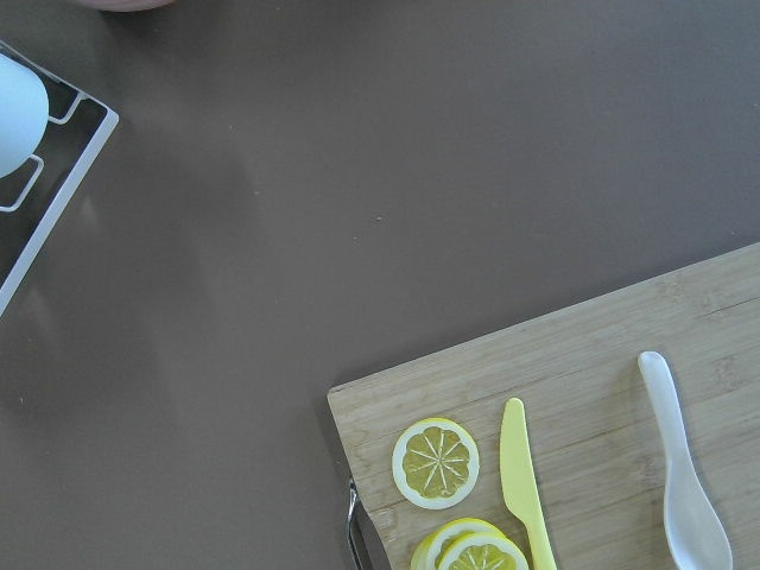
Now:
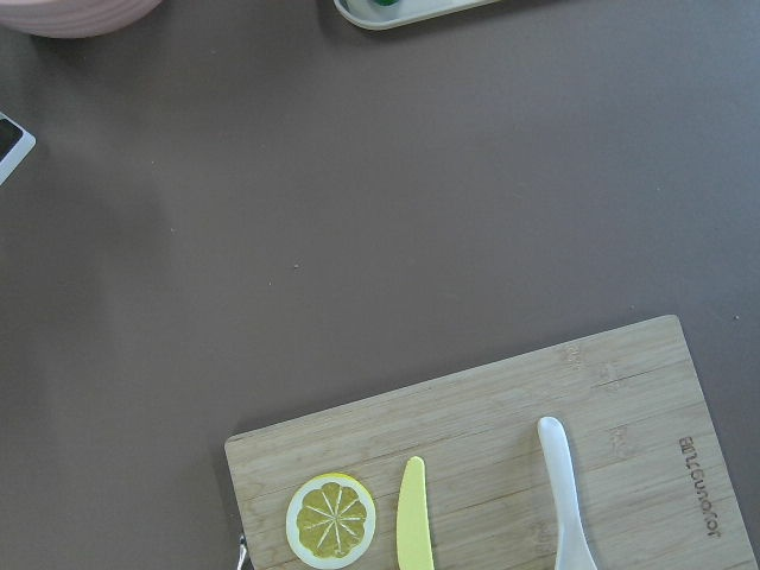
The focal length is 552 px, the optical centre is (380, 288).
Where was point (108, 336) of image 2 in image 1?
[207, 300]
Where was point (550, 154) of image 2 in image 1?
[634, 78]
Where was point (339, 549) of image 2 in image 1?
[445, 489]
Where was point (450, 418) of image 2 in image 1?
[547, 358]
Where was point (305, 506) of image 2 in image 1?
[409, 450]
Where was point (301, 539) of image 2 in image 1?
[407, 482]
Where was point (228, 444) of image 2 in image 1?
[330, 395]
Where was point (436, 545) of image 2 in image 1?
[541, 483]
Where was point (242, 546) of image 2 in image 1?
[352, 491]
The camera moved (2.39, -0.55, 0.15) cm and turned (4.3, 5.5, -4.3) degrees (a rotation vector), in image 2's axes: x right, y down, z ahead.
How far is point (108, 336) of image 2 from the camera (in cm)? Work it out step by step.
Match in image 1: (207, 300)
Lens distortion: small
Without the rotation = (207, 300) rotated by (-4.3, -5.5, 4.3) degrees = (144, 327)
Disparity in x = 144 − 108 = 36 px
Pixels from centre = 144 − 380 = -236 px
Depth = (focal length × move right − pixels from centre × move ahead) / disparity = (552 × 2.39 − (-236) × 0.15) / 36 = (1319.28 − (-35.4)) / 36 = 1354.68 / 36 = 37.6 cm
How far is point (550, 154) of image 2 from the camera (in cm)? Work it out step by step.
Match in image 1: (634, 78)
Lens distortion: small
Without the rotation = (634, 78) rotated by (-4.3, -5.5, 4.3) degrees = (580, 148)
Disparity in x = 580 − 550 = 30 px
Pixels from centre = 580 − 380 = 200 px
Depth = (focal length × move right − pixels from centre × move ahead) / disparity = (552 × 2.39 − 200 × 0.15) / 30 = (1319.28 − 30) / 30 = 1289.28 / 30 = 43.0 cm
